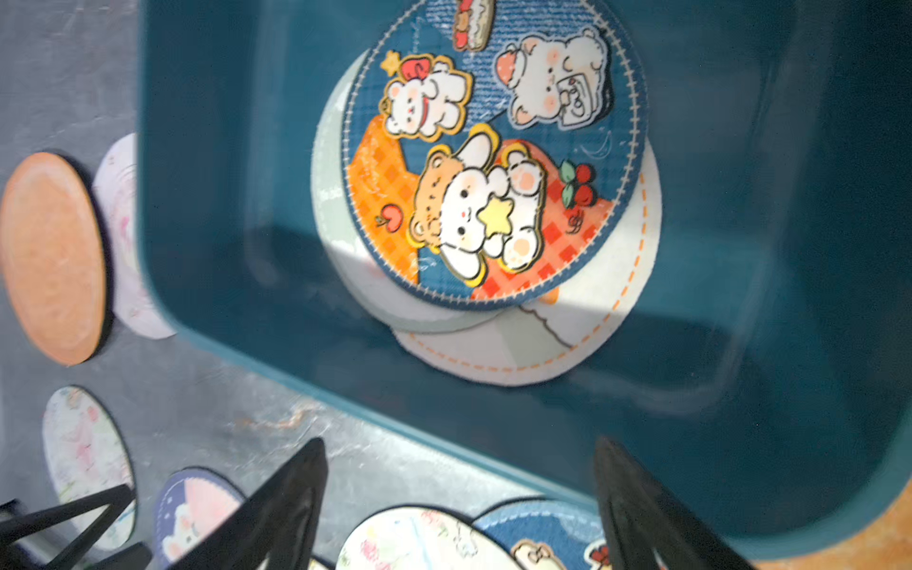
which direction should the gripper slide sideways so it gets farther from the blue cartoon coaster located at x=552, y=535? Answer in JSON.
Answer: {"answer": "left"}
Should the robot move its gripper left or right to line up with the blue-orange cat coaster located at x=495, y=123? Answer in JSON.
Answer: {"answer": "right"}
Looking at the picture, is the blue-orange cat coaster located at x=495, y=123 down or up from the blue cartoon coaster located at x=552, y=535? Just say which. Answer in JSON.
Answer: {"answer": "up"}
